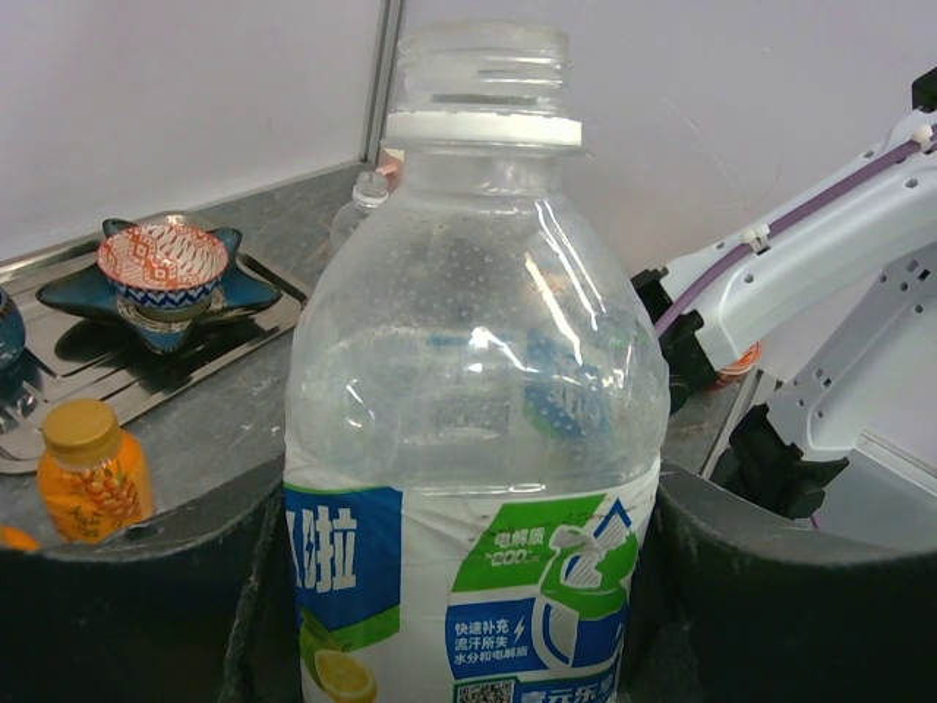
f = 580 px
**Which direction, right or left, would the cap seen at (x=79, y=431) travel in this view if relocated to the gripper's other side?**
Right

**Coming at the cap seen at (x=79, y=431) from the same side as the labelled bottle seen at (x=479, y=399): is that the left or right in the camera image?**
Right

**Panning a tight window horizontally from the orange bottle seen at (x=92, y=476) toward the labelled bottle seen at (x=479, y=399): is that a pan to the right or left?**
Right

**Measuring sideways from the orange bottle seen at (x=92, y=476), which edge of the frame, left or right, could a ruler reach only in the longest distance?**
Right

